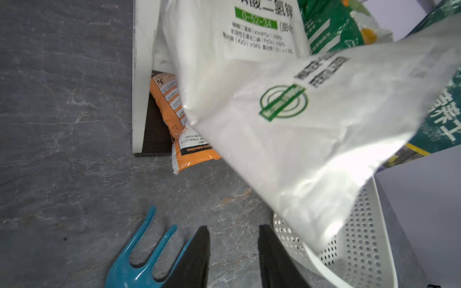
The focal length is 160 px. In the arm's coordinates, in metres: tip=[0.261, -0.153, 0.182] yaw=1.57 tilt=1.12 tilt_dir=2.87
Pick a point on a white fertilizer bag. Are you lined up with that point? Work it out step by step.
White fertilizer bag: at (237, 32)
Going straight down, the gripper lands at: (232, 233)
Offset right in the picture ≈ -0.018 m (measured in the arm's xy plane; from this camera angle, the point appears right of the landing spot)
Offset up in the picture ≈ 0.129 m
Picture right, in the arm's axes = (cos(yaw), sin(yaw)) = (cos(1.57), sin(1.57)) = (0.001, 1.000)
Picture up, in the arm's axes = (-sin(yaw), cos(yaw)) = (-1.000, 0.001)
Move = offset right × picture right + offset up × picture up = -0.018 × (0.001, 1.000) + 0.129 × (-1.000, 0.001) = (-0.129, -0.018) m
New position = tip + move = (0.261, -0.153) + (-0.129, -0.018) = (0.132, -0.171) m
Length of the move = √((-0.129)² + (-0.018)²) = 0.130 m
Lined up (within 0.02 m)? 0.130 ≥ 0.02, so no
